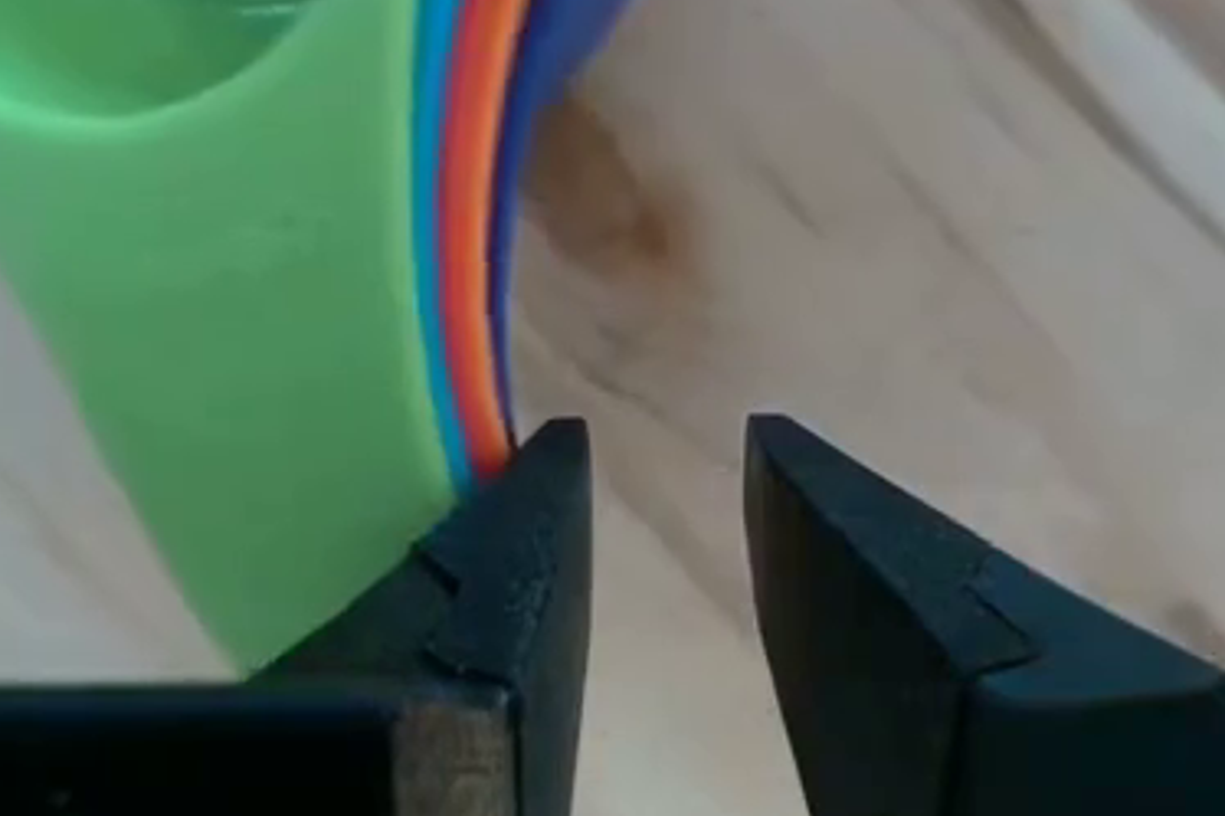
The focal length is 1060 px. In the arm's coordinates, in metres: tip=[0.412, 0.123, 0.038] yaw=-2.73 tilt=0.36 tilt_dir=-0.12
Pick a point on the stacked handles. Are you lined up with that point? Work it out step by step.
Stacked handles: at (479, 342)
Where the gripper would land: (746, 359)
Gap right in the picture ~ -0.015 m
Gap up in the picture ~ 0.015 m
Picture right, in the arm's axes = (cos(yaw), sin(yaw)) = (cos(-2.73), sin(-2.73)) = (-0.916, -0.400)
Picture up, in the arm's axes = (-sin(yaw), cos(yaw)) = (0.400, -0.916)
Move = gap right * picture right + gap up * picture up = -0.015 * (-0.916, -0.400) + 0.015 * (0.400, -0.916) = (0.020, -0.008) m
New position = tip + move = (0.412, 0.123) + (0.020, -0.008) = (0.432, 0.115) m
Length of the move = sqrt(0.020**2 + (-0.008)**2) = 0.022 m
Lined up (within 0.02 m)? 0.022 >= 0.02, so no
